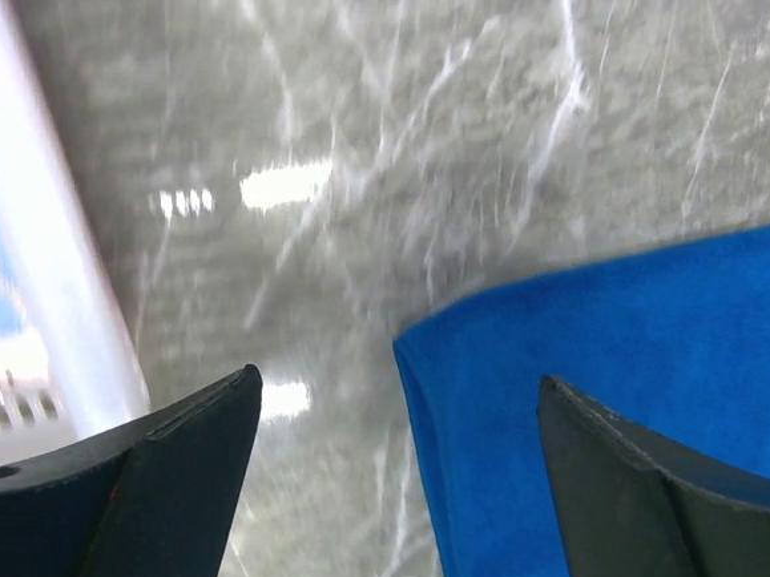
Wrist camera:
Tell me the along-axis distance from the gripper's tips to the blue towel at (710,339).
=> Approx. 7.6 cm
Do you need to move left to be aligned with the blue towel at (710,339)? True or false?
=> False
